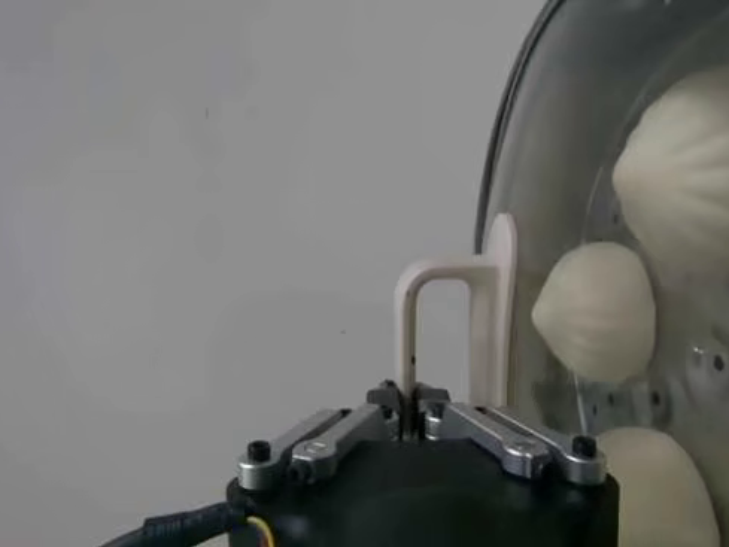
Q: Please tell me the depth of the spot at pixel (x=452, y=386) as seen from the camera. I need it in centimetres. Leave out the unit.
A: 54.0
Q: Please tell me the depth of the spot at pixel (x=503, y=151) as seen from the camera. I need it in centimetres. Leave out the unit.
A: 28.7
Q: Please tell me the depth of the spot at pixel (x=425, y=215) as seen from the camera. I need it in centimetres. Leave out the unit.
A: 50.7
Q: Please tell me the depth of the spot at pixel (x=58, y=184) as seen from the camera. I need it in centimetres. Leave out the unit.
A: 51.8
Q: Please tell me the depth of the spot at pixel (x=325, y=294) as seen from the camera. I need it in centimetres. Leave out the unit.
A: 52.5
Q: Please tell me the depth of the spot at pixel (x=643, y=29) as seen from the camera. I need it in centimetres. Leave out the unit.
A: 20.6
